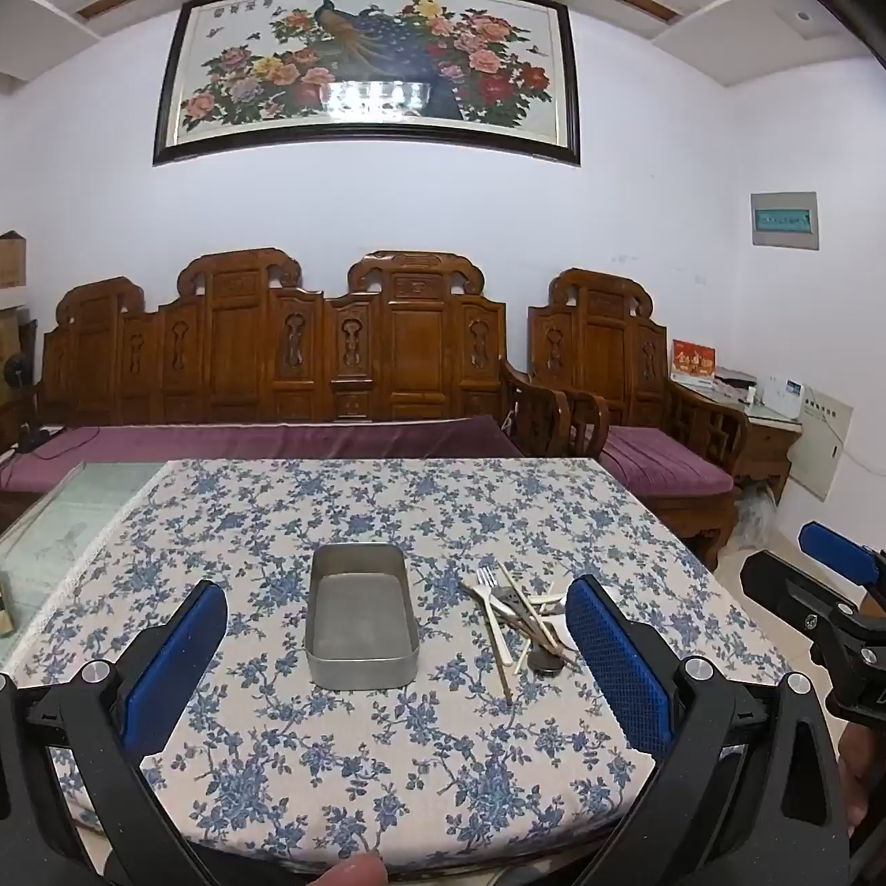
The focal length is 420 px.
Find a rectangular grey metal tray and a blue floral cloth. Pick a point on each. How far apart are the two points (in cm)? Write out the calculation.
Rectangular grey metal tray: pixel (360, 619), depth ~ 51.1 cm
Blue floral cloth: pixel (429, 773), depth ~ 31.5 cm
Offset in the image plane ~ 11.9 cm
Depth offset = 51.1 - 31.5 = 19.6 cm
Distance = sqrt(offset in the image plane**2 + depth offset**2) = sqrt(11.9**2 + 19.6**2) = 22.9 cm
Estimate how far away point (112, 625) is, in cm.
44.6
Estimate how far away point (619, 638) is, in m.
0.08
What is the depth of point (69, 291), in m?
1.38
